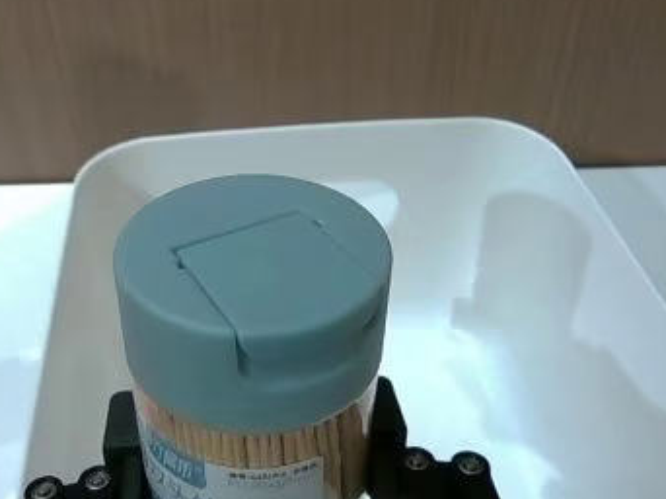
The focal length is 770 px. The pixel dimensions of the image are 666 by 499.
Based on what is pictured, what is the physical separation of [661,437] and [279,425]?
0.20 metres

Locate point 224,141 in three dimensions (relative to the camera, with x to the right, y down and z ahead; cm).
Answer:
(-4.5, -4.5, 31.6)

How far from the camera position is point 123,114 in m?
0.44

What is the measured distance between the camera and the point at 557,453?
0.34m

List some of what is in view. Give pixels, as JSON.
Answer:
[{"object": "clear cylindrical cotton swab jar", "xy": [254, 291]}]

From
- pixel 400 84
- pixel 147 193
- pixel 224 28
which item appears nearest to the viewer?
pixel 147 193

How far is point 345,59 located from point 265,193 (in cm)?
30.6

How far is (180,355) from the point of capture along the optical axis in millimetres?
111

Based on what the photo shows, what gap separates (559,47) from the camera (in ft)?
1.42

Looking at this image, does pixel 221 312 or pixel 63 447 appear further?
pixel 63 447

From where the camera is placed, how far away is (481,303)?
376 mm

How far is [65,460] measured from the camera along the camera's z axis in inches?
9.07

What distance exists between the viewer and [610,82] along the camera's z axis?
452 millimetres

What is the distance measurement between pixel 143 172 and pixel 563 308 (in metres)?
0.18

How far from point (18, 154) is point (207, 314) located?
392 millimetres

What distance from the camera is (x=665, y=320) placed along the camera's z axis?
10.63 inches

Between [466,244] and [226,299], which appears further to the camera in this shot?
[466,244]

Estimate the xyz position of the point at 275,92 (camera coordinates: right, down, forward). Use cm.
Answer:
(-3.3, -9.1, 43.6)
